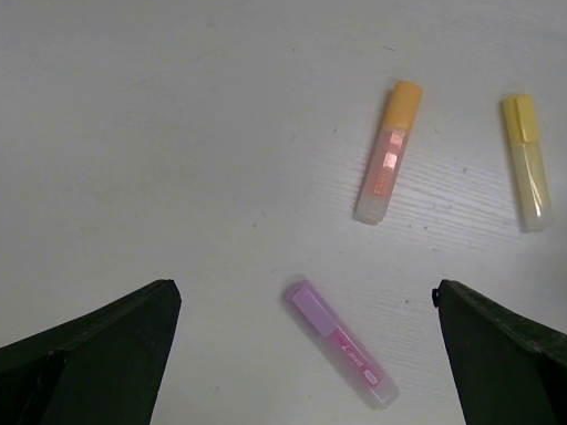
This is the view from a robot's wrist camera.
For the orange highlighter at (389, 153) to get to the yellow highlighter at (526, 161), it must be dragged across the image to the right.
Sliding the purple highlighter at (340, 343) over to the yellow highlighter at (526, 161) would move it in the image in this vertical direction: up.
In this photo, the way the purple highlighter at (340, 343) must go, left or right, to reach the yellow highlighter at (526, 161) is right.
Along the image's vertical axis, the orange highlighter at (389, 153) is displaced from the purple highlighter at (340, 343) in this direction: up.
